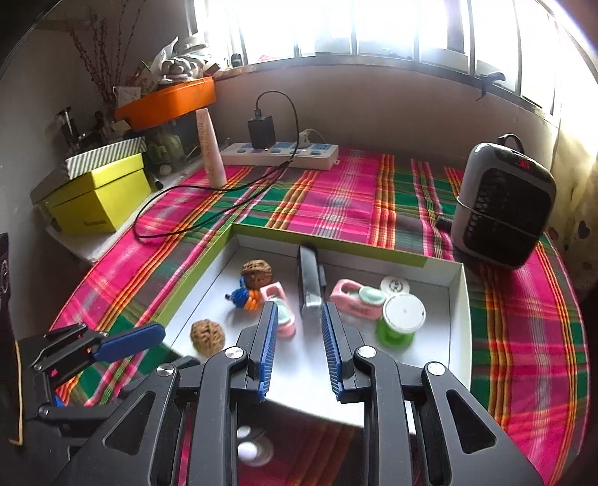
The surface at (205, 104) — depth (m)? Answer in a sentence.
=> From where the picture was taken, the surface at (205, 104) is about 0.458 m away.
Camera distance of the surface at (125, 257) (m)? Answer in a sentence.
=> The distance between the camera and the surface at (125, 257) comes out to 0.281 m.
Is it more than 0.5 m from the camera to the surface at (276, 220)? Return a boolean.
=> false
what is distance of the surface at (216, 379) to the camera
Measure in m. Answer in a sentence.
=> The surface at (216, 379) sits 0.064 m from the camera.
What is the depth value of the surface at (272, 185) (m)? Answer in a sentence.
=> Along the camera's viewing axis, the surface at (272, 185) is 0.368 m out.
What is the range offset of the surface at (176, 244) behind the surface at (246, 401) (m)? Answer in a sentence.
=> Along the viewing axis, the surface at (176, 244) lies beyond the surface at (246, 401) by 0.222 m.
